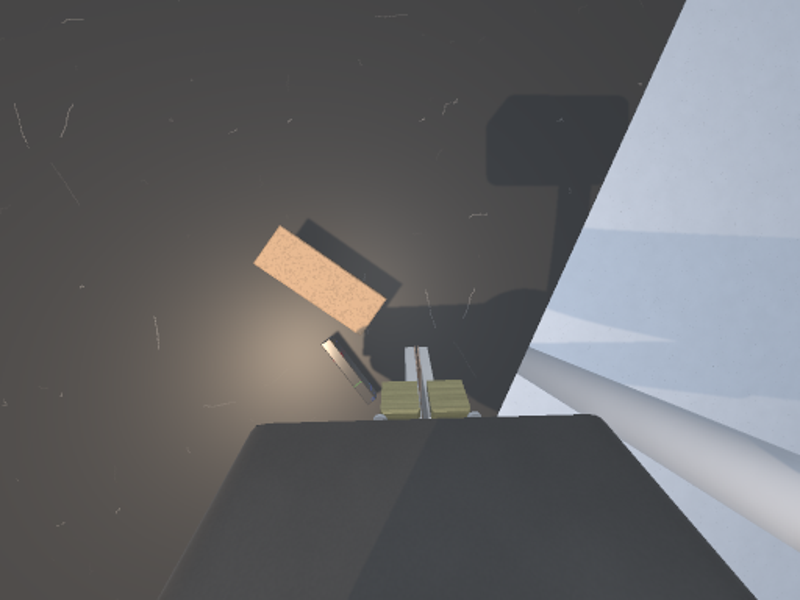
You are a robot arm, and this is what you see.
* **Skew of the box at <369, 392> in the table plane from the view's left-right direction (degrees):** 54 degrees
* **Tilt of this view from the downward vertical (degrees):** 4 degrees
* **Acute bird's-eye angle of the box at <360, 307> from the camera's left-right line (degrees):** 35 degrees
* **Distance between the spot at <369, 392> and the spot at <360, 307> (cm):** 7cm
